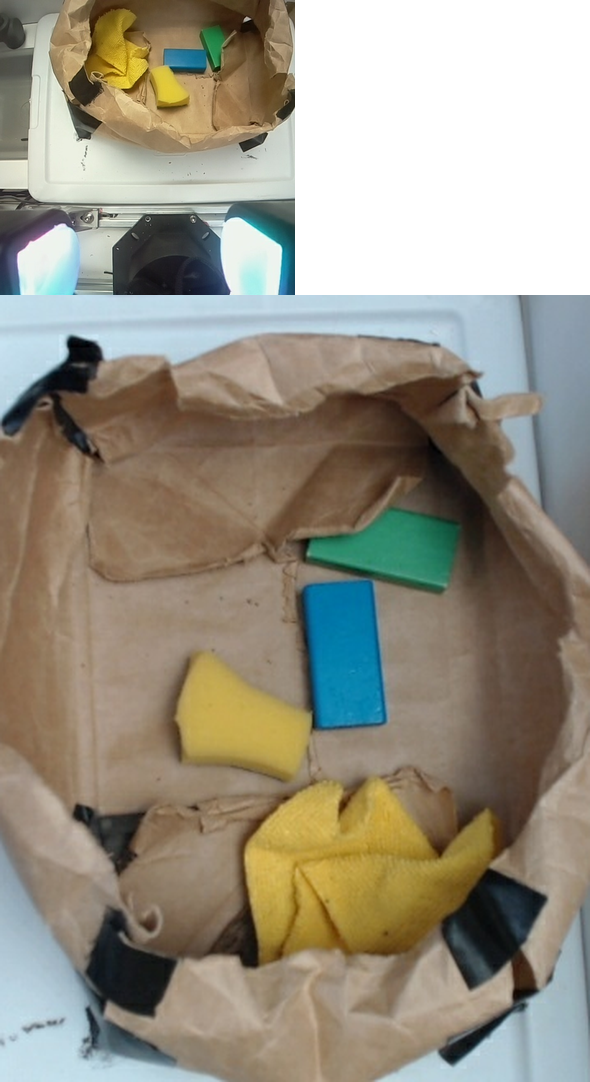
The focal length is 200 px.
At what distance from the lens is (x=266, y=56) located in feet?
0.69

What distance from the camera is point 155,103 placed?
0.29 m

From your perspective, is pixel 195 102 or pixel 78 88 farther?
pixel 195 102

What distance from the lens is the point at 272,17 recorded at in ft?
0.64

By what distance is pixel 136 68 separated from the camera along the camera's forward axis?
26.9 cm

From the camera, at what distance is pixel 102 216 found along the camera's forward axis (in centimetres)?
27.7

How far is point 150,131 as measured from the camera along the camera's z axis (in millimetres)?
170

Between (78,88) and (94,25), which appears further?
(94,25)

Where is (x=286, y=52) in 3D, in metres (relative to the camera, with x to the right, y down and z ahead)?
(0.142, -0.097, 0.197)

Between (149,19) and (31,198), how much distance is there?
1.038 feet

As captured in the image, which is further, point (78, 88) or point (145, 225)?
point (145, 225)

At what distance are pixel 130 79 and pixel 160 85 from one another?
0.141 ft

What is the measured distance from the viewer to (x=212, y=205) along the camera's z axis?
0.920 feet

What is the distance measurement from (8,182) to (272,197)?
383 millimetres

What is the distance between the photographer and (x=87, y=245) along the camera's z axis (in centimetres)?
27.6

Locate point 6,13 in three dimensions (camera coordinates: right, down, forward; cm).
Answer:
(-22.5, -21.6, 29.3)

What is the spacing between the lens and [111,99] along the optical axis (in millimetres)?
173

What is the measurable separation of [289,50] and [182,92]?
0.412ft

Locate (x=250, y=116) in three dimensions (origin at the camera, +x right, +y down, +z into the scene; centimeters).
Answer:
(14.6, -4.5, 28.5)

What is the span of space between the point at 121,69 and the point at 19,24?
0.19 m

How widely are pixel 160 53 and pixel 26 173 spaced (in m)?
0.27
